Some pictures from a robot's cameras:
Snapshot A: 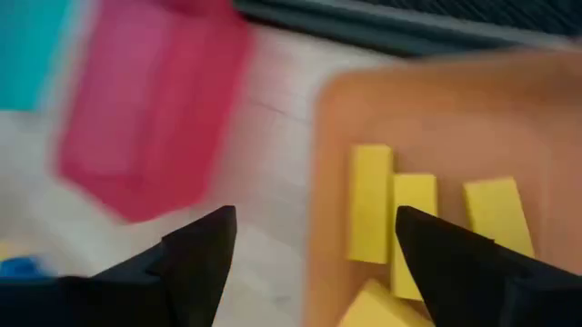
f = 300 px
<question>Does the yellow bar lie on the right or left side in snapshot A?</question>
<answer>right</answer>
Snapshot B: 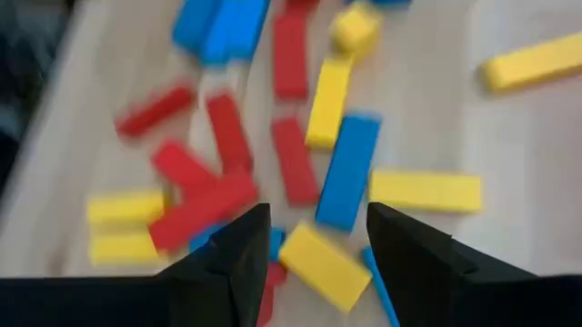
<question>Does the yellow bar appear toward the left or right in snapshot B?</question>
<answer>left</answer>
